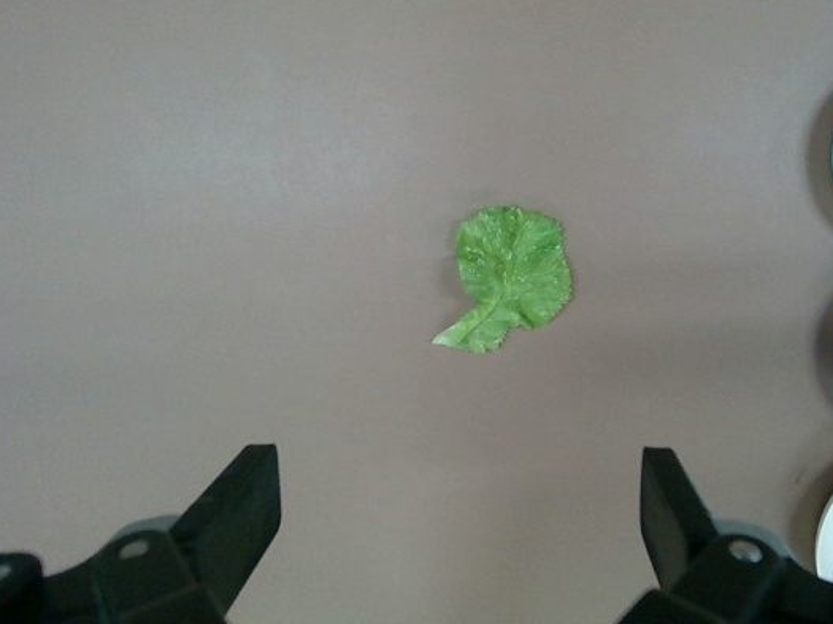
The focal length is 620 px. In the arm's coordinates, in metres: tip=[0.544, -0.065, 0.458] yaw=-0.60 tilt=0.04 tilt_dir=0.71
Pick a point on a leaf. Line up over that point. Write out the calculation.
Leaf: pixel (513, 262)
Where the gripper would land: (484, 291)
Offset right in the image: about 0.029 m
Offset up in the image: about 0.028 m
Image right, in the arm's axes = (cos(yaw), sin(yaw)) = (cos(-0.60), sin(-0.60)) = (0.825, -0.565)
Image up, in the arm's axes = (-sin(yaw), cos(yaw)) = (0.565, 0.825)
Move = offset right * image right + offset up * image up = 0.029 * (0.825, -0.565) + 0.028 * (0.565, 0.825) = (0.040, 0.007) m
Target = tip + move = (0.544, -0.065) + (0.040, 0.007) = (0.584, -0.058) m
Distance to move = sqrt(0.040^2 + 0.007^2) = 0.041 m
Lined up to begin with (within 0.02 m)? 0.041 >= 0.02, so no
